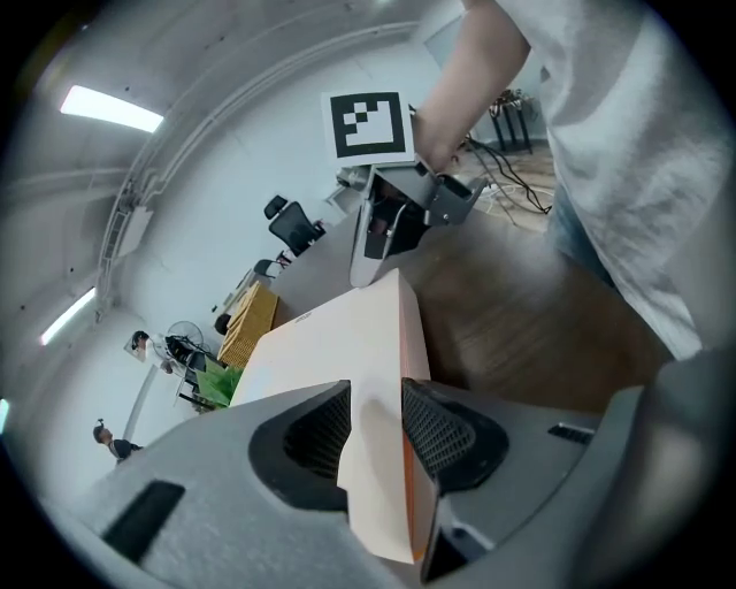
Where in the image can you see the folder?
(332, 345)

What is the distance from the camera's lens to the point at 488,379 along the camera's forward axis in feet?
0.415

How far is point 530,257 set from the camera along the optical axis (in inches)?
6.28

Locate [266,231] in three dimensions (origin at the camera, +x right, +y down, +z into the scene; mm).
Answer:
(-1883, -1101, 2644)

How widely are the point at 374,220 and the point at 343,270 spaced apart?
0.255m

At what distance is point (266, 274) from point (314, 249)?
6.131ft

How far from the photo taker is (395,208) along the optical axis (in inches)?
6.93

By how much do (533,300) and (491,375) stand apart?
0.277 feet

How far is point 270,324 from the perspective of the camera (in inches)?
18.98

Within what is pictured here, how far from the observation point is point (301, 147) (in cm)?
219.1

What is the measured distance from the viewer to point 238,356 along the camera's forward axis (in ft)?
1.194

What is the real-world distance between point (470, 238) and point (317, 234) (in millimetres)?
2254

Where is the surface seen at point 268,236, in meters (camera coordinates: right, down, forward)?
(-1.861, -1.030, 2.695)

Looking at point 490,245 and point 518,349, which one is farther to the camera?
point 490,245

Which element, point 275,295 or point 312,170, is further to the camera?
point 312,170

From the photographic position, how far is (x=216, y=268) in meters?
2.526

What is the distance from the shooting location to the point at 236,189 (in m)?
2.111

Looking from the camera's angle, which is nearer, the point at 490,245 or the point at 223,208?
the point at 490,245
